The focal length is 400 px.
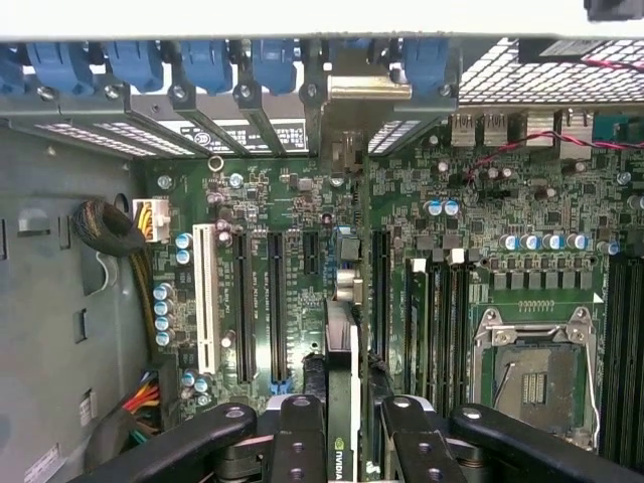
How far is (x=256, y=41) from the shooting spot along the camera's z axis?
0.104 metres

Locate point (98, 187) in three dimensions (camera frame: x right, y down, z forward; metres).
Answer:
(-0.109, -0.029, 0.192)

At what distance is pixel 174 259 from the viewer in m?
0.233

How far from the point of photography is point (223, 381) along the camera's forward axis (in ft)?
0.788

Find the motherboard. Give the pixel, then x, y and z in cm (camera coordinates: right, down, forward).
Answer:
(273, 201), at (-2.8, -2.6, 23.2)

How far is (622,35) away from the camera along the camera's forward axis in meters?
0.082

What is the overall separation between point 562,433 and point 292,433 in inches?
9.20

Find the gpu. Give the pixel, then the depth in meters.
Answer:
[342, 341], 0.132 meters

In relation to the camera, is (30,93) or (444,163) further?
(444,163)

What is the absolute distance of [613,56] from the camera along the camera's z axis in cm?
11.8

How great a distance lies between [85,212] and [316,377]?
0.122m

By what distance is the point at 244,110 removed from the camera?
0.124 metres

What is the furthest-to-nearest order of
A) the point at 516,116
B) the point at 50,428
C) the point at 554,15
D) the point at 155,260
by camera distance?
1. the point at 155,260
2. the point at 516,116
3. the point at 50,428
4. the point at 554,15

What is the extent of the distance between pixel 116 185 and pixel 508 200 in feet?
0.724

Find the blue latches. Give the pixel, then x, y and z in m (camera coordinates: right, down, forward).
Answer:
(205, 65), at (-0.031, -0.049, 0.107)

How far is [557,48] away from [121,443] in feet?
0.741

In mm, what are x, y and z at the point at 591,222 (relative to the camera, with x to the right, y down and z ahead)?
(162, -14, 235)

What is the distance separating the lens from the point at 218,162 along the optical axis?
229 mm

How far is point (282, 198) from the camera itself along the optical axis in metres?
0.232

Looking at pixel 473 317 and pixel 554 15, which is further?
pixel 473 317
